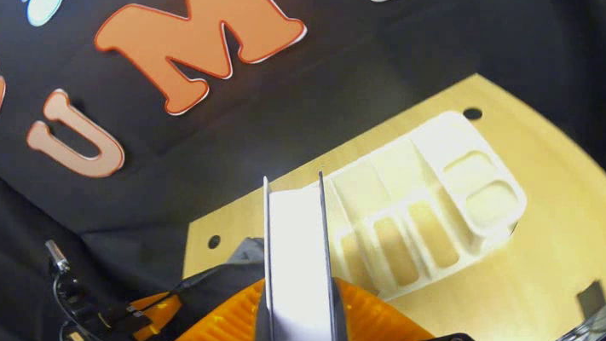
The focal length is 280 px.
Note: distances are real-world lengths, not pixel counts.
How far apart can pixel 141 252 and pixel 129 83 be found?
875 millimetres

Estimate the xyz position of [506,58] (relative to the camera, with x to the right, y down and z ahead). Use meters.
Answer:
(0.624, -0.379, 0.584)

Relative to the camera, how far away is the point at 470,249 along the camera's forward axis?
1.329 feet

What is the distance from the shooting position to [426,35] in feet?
1.707

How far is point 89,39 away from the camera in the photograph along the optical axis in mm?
359

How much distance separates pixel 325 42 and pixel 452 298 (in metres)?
0.608

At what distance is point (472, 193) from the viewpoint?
0.352 m

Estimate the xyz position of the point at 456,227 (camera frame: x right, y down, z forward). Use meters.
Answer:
(0.290, 0.121, 0.446)

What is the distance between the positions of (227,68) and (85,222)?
898 millimetres

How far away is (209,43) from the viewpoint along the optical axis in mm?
452

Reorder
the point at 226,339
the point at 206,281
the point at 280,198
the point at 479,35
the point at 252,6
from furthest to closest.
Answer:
the point at 479,35, the point at 252,6, the point at 206,281, the point at 280,198, the point at 226,339

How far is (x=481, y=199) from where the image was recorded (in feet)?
1.144

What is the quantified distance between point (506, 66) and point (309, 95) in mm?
644

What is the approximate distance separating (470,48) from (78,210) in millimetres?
1397

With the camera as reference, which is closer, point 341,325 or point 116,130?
point 341,325

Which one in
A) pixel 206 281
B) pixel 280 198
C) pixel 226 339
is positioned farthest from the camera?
pixel 206 281

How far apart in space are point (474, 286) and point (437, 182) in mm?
226

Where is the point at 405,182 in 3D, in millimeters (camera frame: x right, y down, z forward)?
(202, 28, 511)

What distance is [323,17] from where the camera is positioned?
458mm

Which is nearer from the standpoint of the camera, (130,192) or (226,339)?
(226,339)

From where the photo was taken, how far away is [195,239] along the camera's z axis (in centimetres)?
87.4

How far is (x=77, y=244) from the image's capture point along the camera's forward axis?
32.65 inches

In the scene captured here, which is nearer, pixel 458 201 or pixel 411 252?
pixel 458 201
